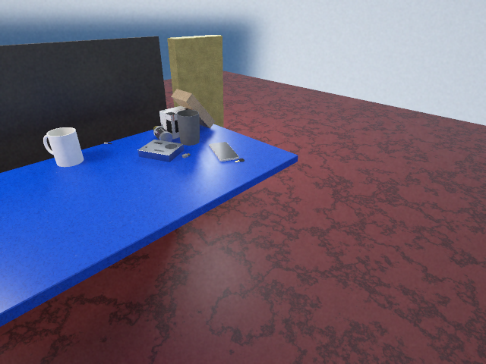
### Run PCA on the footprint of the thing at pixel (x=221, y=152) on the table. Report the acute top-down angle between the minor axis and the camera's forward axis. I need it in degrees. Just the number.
68

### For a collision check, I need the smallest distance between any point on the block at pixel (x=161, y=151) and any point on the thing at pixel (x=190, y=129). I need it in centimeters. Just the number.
4

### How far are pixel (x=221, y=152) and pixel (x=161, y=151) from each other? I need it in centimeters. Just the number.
22

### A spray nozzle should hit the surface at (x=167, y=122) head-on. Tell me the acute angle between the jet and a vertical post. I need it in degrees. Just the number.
90

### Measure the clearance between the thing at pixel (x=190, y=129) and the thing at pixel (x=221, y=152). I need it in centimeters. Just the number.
5

